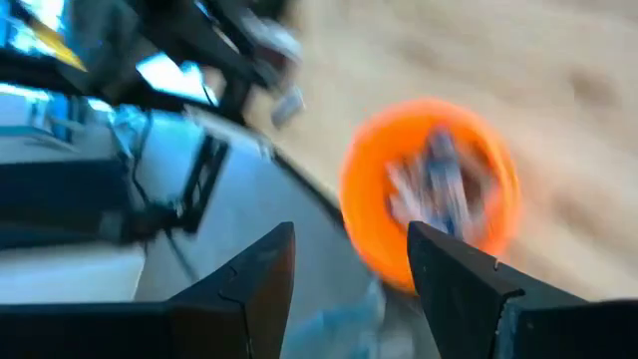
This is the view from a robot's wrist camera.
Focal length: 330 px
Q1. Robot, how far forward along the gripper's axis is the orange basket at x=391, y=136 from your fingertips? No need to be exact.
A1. 218 millimeters

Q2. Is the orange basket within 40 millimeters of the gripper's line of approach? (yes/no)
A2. no

